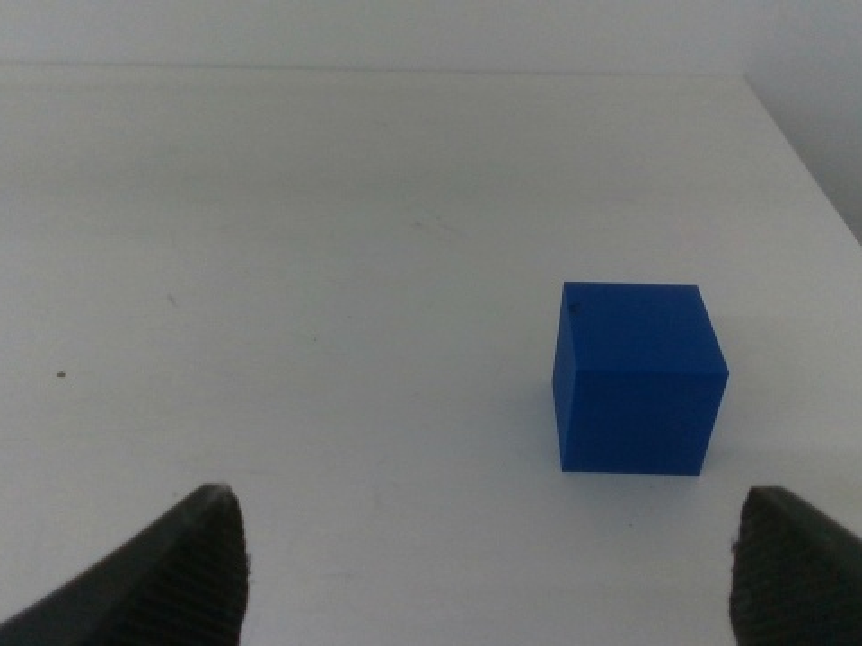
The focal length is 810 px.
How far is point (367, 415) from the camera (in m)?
0.327
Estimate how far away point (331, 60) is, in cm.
60.0
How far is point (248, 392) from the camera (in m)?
0.336
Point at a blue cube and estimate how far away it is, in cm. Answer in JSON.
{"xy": [638, 377], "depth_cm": 27.3}
